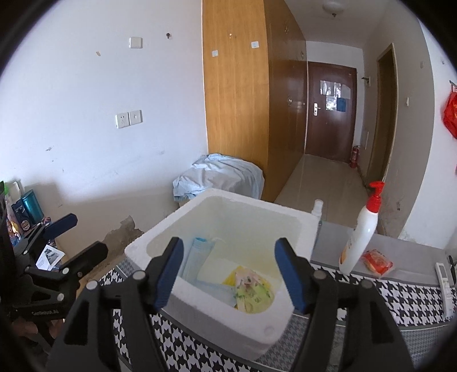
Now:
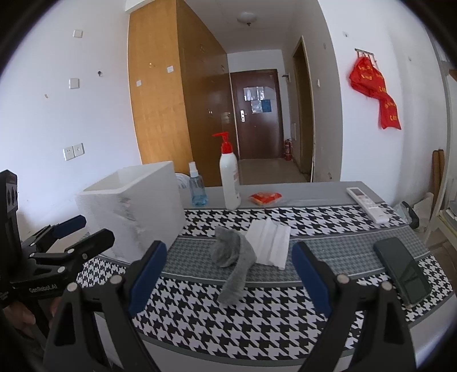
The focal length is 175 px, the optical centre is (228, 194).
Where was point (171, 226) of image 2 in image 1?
hidden
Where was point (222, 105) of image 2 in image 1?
[299, 94]
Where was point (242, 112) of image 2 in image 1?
[315, 105]
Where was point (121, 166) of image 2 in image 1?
[184, 141]
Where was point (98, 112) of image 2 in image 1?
[163, 77]
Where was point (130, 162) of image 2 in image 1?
[195, 138]
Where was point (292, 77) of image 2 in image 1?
[374, 82]
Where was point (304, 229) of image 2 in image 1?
[403, 317]
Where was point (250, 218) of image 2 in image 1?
hidden
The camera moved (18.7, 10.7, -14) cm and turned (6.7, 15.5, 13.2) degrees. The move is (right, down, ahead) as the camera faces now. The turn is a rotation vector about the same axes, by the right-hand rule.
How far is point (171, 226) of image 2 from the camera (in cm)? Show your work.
In image 1: hidden, so can't triangulate
Depth: about 35.2 cm
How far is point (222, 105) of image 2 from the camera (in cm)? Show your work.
In image 1: (299, 94)
Lens distortion: too large to triangulate
Depth: about 255.3 cm
